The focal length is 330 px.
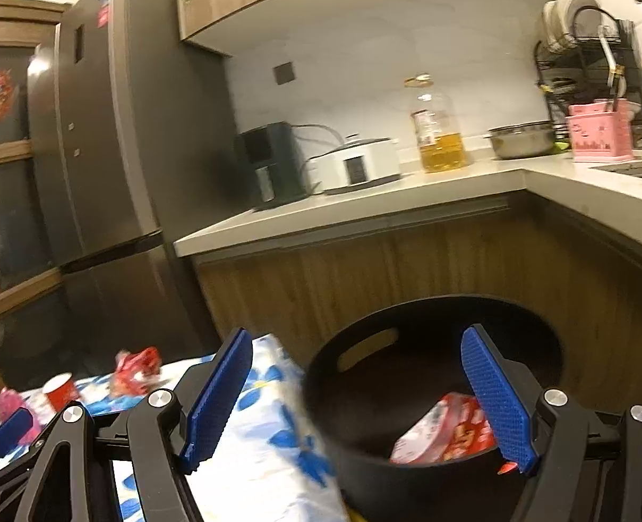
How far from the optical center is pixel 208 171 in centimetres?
113.5

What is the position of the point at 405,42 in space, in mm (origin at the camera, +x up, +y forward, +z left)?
(858, 1052, -314)

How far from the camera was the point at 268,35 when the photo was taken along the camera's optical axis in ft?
3.740

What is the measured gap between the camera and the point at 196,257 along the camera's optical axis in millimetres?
952

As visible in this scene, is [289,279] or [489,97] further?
[489,97]

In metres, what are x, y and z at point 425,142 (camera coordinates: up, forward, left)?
(0.382, 0.967, -0.329)

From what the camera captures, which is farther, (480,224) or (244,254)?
(244,254)

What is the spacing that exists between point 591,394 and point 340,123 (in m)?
1.217

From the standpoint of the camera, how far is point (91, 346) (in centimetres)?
114.2

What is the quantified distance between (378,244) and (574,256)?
17.70 inches

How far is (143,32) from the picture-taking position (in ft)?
2.555

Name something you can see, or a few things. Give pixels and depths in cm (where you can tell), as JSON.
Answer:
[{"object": "red cup", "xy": [59, 389]}, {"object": "pink holder", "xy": [602, 134], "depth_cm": 44.8}, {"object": "white cooker", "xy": [358, 161], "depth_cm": 95.2}, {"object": "black bin", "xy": [366, 406], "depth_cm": 34.1}, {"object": "oil bottle", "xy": [440, 126], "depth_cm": 93.9}, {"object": "kitchen counter", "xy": [411, 198], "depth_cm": 70.9}]

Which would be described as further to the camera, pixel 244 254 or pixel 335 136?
pixel 335 136

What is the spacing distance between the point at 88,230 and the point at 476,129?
1.450 meters

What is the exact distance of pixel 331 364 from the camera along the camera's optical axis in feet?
1.043

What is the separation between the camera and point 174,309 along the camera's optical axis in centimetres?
89.8

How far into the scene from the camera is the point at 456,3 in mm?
926

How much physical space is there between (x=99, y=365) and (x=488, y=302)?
1.531m
